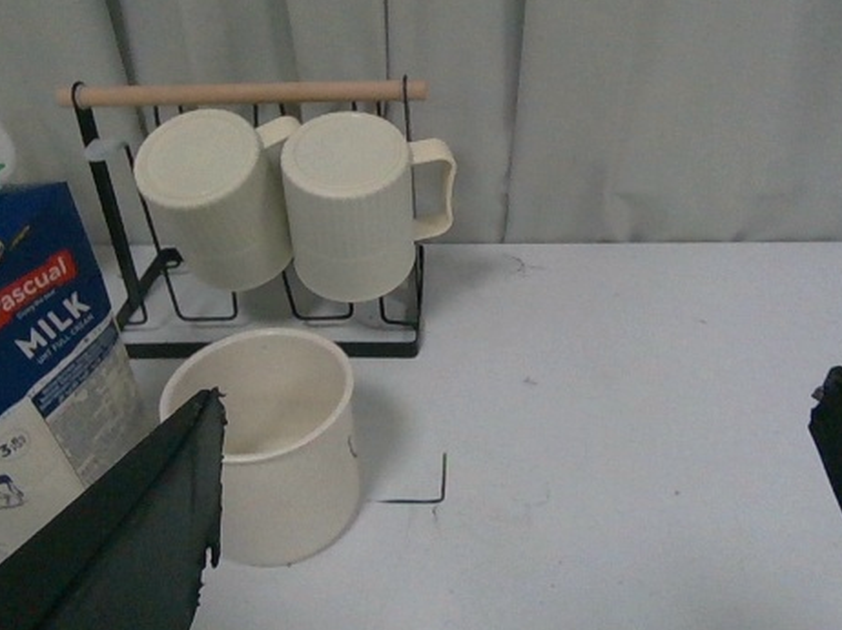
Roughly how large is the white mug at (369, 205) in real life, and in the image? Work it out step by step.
True size ≈ 11.7 cm
Opposite edges: (369, 115), (369, 299)
Size in pixels = 299 − 115 = 184 px
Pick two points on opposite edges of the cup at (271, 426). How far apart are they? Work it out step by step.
True size ≈ 11.9 cm
Opposite edges: (230, 337), (326, 545)
Size in pixels = √((326 − 230)² + (545 − 337)²) = 229 px
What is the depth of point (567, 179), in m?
0.585
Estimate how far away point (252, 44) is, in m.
0.531
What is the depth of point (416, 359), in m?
0.506
